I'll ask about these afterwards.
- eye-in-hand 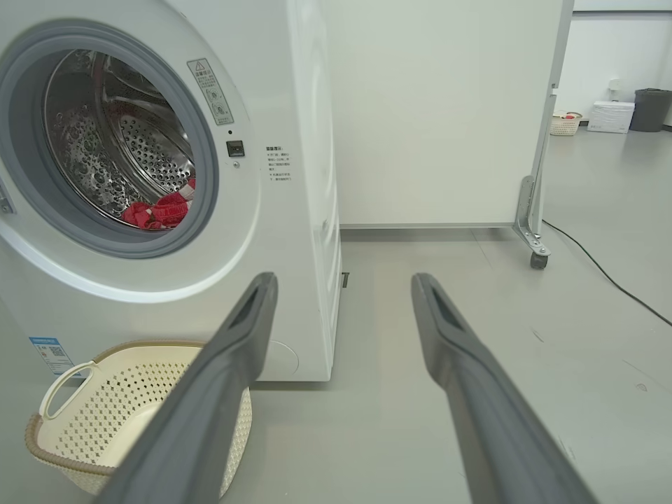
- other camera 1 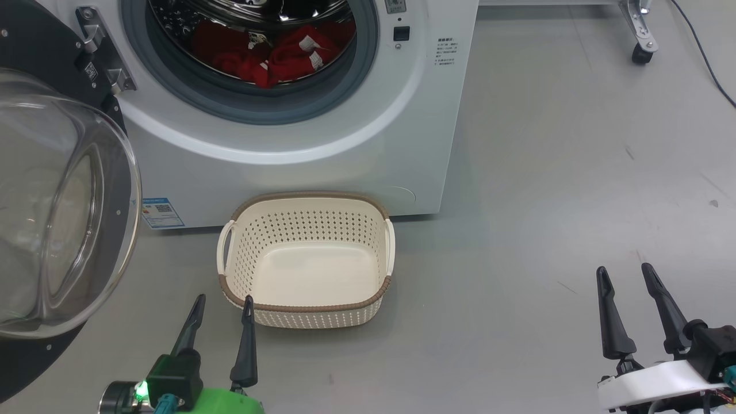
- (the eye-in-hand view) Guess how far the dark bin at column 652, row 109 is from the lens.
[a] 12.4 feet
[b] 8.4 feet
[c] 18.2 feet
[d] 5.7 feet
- [b] 8.4 feet
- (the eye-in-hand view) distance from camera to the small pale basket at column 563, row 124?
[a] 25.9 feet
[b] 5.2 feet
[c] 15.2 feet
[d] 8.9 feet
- [d] 8.9 feet
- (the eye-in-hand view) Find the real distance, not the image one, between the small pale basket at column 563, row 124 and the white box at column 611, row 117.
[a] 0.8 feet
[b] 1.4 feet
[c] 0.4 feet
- [b] 1.4 feet
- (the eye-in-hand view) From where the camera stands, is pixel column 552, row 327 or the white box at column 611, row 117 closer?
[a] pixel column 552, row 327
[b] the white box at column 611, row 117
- [a] pixel column 552, row 327
